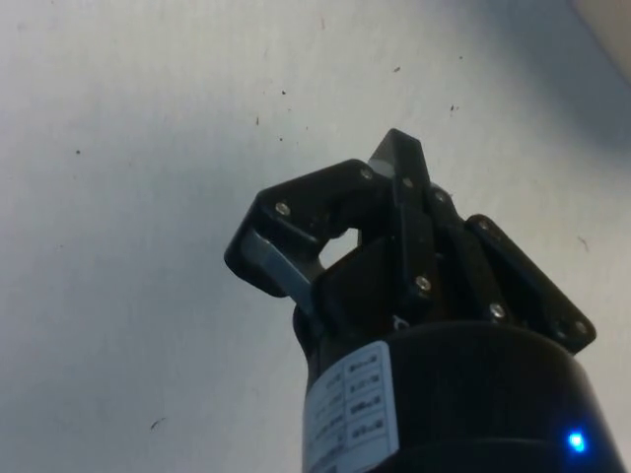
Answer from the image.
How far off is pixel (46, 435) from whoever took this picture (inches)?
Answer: 18.1 inches
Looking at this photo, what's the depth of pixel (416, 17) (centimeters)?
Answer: 36.7 centimeters
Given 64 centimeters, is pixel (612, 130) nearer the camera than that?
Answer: yes
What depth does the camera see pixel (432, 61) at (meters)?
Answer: 0.378 meters
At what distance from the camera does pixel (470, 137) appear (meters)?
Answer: 0.398 meters
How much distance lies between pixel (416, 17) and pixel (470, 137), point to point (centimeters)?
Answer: 8.5 centimeters
